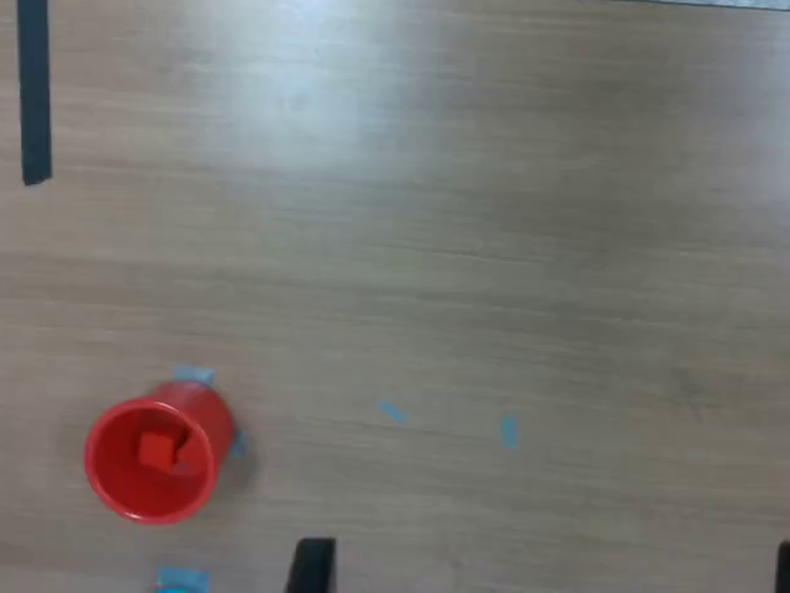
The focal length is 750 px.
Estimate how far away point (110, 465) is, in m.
0.56
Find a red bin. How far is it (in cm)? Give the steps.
Location: (157, 447)
Endpoints: (137, 398), (190, 515)
Span in pixels = √((190 - 137)² + (515 - 398)²) = 128 px
True span ≈ 9.4 cm
Depth = focal length × true span / span in pixels = 750 × 9.4 / 128 = 55.1 cm
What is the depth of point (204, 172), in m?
0.57
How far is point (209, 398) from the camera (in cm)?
58.4
